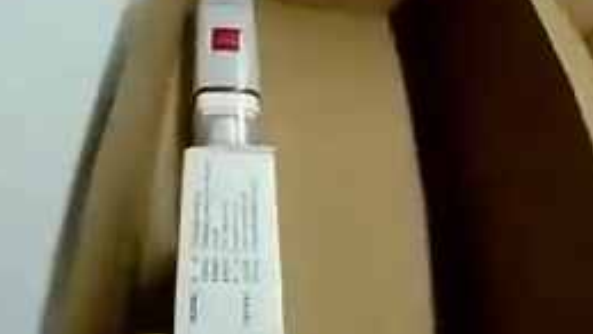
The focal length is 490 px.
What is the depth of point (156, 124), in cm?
19.6
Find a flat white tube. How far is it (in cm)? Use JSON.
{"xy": [225, 37], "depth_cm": 22.2}
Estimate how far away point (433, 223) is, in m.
0.21
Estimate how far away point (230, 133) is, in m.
0.20
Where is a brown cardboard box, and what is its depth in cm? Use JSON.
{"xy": [392, 124], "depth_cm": 23.8}
